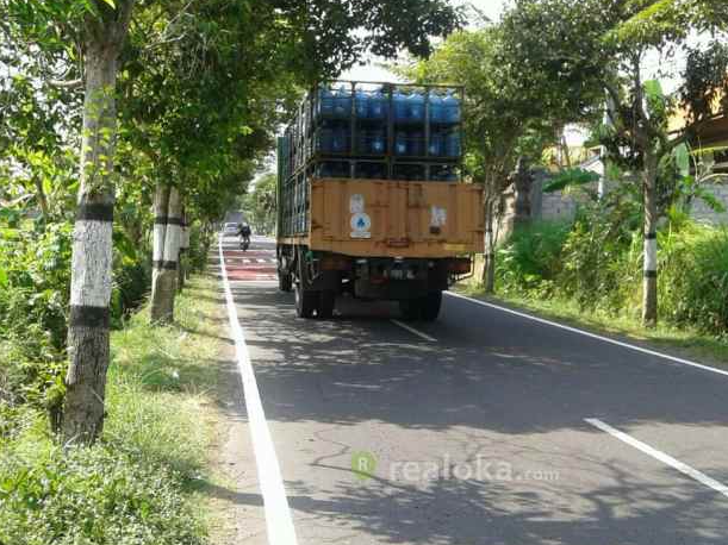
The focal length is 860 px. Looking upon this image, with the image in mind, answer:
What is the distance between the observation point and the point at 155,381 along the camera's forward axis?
8.97 metres

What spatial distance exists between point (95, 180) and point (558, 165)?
32.9 m

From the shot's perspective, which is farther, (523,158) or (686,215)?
(523,158)

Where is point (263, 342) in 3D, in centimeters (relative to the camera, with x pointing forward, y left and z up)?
(1283, 149, -104)

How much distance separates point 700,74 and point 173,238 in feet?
30.2

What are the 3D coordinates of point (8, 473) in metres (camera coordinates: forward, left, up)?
(4.77, 1.99, -1.12)

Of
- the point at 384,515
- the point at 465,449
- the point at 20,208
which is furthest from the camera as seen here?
the point at 20,208

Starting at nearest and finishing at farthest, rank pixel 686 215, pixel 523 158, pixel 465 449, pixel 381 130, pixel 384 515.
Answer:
pixel 384 515
pixel 465 449
pixel 381 130
pixel 686 215
pixel 523 158

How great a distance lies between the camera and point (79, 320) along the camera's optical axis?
19.6ft

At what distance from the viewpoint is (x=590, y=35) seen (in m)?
15.2

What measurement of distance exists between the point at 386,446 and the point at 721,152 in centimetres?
2307

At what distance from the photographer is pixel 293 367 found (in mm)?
10674

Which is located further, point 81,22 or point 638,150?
point 638,150

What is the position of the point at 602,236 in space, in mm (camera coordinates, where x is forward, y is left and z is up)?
(19392, -5287, 807)

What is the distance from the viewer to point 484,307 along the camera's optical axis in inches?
758

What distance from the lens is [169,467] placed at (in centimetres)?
575

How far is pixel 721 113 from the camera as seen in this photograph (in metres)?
15.4

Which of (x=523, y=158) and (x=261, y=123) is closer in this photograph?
(x=261, y=123)

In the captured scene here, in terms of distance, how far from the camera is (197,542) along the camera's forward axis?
15.2 feet

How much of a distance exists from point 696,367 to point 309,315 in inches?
288

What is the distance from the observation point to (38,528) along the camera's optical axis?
4246 millimetres

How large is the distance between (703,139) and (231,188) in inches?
588

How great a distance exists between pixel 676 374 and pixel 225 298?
12.5m
